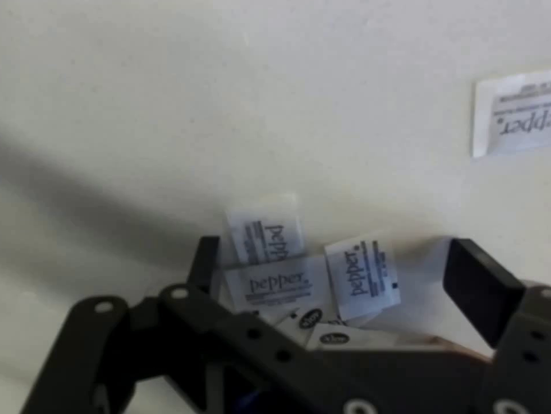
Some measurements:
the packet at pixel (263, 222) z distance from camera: 15 cm.
